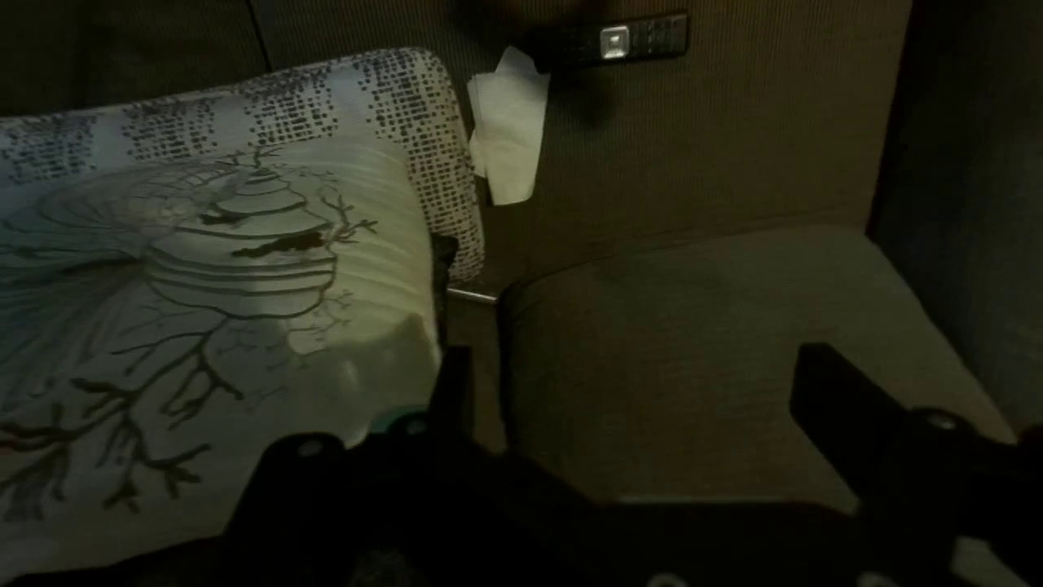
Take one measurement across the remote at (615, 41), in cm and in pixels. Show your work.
True span ≈ 20.9 cm
Edge pixels: (523, 52), (689, 33)
Span in the image = sqrt((689 - 523)^2 + (52 - 33)^2) = 167 px
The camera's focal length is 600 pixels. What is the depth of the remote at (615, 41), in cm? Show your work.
Depth = focal length * true span / span in the image = 600 * 20.9 / 167 = 75.1 cm
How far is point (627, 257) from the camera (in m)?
0.88
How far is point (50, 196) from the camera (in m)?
0.47
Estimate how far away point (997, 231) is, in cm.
75.9
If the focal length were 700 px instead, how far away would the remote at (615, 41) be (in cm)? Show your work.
Depth = focal length * true span / span in the image = 700 * 20.9 / 167 = 87.6 cm
